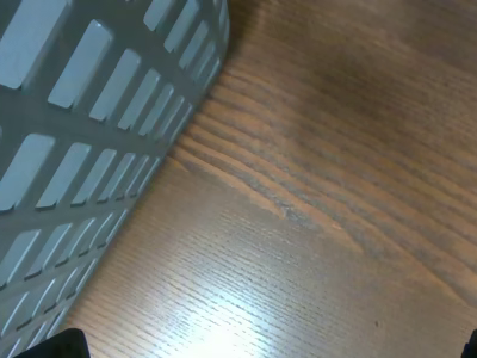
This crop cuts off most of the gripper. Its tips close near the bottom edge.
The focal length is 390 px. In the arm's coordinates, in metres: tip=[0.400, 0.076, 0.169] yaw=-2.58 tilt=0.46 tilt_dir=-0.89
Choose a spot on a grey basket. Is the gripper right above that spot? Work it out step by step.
Grey basket: pixel (48, 88)
Going straight down, the gripper lands at: (285, 263)
Gap right in the picture ≈ -0.059 m
Gap up in the picture ≈ 0.067 m
Picture right, in the arm's axes = (cos(yaw), sin(yaw)) = (cos(-2.58), sin(-2.58)) = (-0.846, -0.533)
Picture up, in the arm's axes = (-sin(yaw), cos(yaw)) = (0.533, -0.846)
Move = gap right × picture right + gap up × picture up = -0.059 × (-0.846, -0.533) + 0.067 × (0.533, -0.846) = (0.086, -0.025) m
New position = tip + move = (0.400, 0.076) + (0.086, -0.025) = (0.486, 0.051) m
Distance to move = √(0.086² + (-0.025)²) = 0.090 m
Lined up (within 0.02 m)? 0.090 ≥ 0.02, so no
